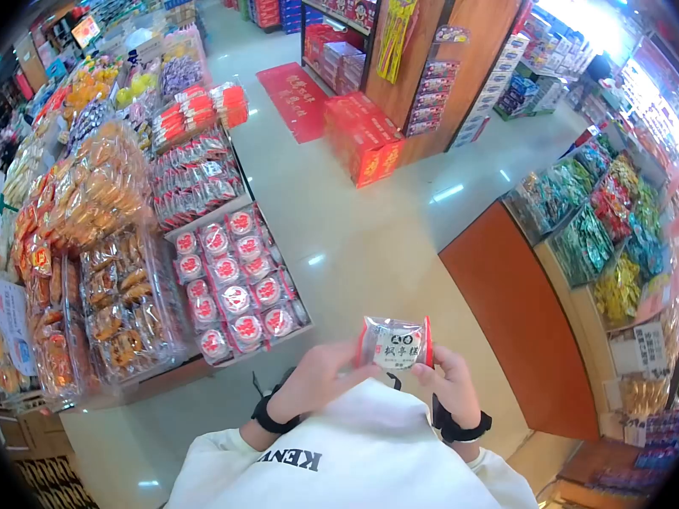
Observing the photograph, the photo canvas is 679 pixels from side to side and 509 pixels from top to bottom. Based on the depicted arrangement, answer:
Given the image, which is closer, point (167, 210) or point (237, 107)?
point (167, 210)

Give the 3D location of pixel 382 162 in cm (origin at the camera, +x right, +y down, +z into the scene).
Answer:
(28.8, -61.1, 164.9)

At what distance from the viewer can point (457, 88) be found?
1387mm

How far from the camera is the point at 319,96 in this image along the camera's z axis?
7.019 feet

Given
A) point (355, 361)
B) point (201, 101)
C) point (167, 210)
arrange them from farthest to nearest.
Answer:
point (201, 101) > point (167, 210) > point (355, 361)

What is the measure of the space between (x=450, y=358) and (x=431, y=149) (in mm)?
1938

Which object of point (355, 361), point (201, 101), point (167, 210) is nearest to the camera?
point (355, 361)

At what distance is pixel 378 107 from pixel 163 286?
1.705 m

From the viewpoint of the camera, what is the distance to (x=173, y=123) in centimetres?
68.6

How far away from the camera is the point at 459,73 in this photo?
4.319 ft

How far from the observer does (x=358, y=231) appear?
233.1cm

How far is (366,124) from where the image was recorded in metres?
1.474

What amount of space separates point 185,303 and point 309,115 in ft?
6.660

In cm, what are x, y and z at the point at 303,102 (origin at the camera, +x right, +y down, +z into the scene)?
(-34.4, -141.7, 213.1)

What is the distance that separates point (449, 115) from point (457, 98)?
6.98 inches

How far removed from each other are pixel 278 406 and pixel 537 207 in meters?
1.120

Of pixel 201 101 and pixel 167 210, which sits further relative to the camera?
pixel 201 101

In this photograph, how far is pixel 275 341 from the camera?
541mm

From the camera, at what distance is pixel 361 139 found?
145.2 cm

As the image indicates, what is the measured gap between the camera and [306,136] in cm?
201.7

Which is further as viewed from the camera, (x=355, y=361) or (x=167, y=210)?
(x=167, y=210)

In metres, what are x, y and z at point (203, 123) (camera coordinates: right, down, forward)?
(-0.472, -0.446, 0.723)

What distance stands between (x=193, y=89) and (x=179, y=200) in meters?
0.562
